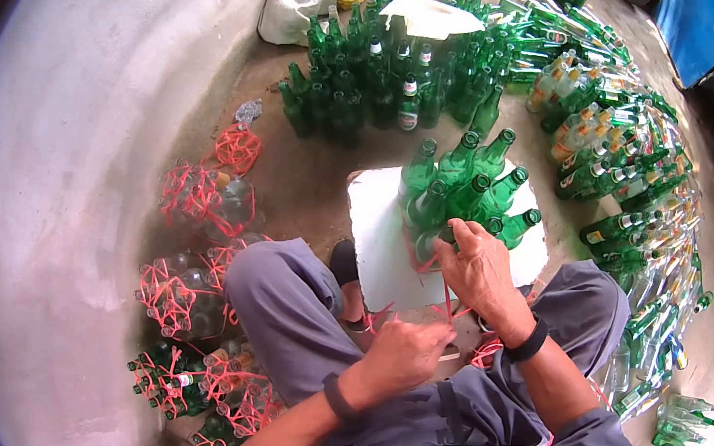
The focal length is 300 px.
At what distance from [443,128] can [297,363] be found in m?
0.84

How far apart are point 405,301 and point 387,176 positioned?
0.955 feet

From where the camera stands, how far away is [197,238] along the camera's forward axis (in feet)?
2.81

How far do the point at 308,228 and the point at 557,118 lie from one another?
97.0 cm

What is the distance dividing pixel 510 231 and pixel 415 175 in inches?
7.65

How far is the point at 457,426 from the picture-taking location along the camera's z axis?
0.32 meters

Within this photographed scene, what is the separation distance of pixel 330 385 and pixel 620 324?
1.418ft

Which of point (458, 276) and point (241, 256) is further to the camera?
point (241, 256)

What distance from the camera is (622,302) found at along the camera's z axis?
12.00 inches

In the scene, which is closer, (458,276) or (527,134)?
(458,276)

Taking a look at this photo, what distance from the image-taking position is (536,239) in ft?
2.05

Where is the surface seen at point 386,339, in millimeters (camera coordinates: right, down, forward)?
(31, 136, 330)

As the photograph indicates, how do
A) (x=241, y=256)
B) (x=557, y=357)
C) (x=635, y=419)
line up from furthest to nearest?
1. (x=635, y=419)
2. (x=241, y=256)
3. (x=557, y=357)

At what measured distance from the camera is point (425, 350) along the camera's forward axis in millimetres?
304

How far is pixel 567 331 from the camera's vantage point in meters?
0.34

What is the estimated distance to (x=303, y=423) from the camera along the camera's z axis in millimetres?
295

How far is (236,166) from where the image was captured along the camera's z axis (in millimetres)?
965

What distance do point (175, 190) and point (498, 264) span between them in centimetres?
76.3

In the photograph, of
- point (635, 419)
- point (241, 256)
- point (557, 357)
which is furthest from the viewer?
point (635, 419)

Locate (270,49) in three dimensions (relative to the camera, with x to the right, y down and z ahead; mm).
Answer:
(-398, -736, 1088)

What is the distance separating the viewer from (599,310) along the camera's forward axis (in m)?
0.31

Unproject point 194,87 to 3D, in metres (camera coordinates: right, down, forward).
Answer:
(-0.577, -0.464, 0.842)

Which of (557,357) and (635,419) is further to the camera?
(635,419)
